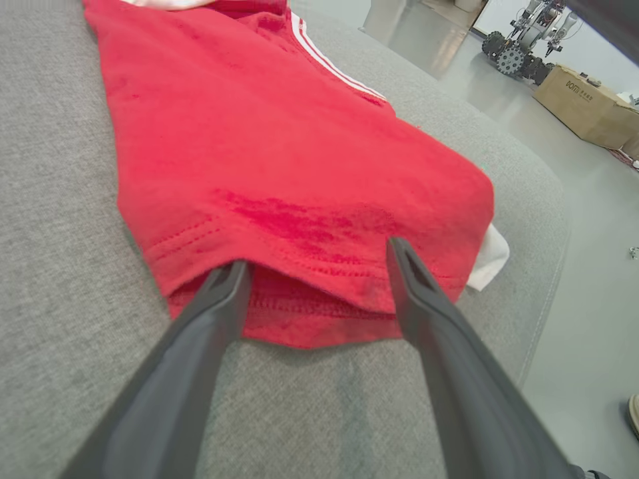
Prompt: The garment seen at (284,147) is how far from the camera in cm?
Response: about 14.4 centimetres

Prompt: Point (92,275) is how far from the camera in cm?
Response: about 10.2 centimetres

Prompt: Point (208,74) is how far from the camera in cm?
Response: about 15.6 centimetres

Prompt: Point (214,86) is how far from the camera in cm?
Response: about 15.2 centimetres

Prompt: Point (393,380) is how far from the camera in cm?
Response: about 12.5 centimetres

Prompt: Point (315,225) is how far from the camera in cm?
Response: about 12.5 centimetres

